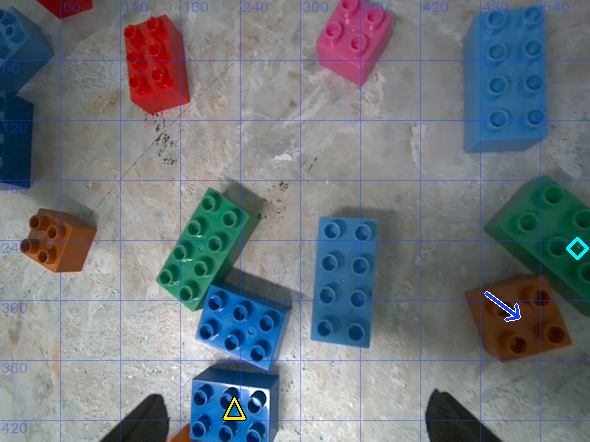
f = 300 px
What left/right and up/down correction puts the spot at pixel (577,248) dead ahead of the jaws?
Right: 13.7 centimetres, then up: 2.1 centimetres.
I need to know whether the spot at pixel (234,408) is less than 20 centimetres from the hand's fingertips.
Yes.
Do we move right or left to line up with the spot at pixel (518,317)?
Right.
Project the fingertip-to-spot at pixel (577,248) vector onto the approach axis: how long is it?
6.5 centimetres.
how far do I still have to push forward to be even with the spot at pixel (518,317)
5.4 centimetres.
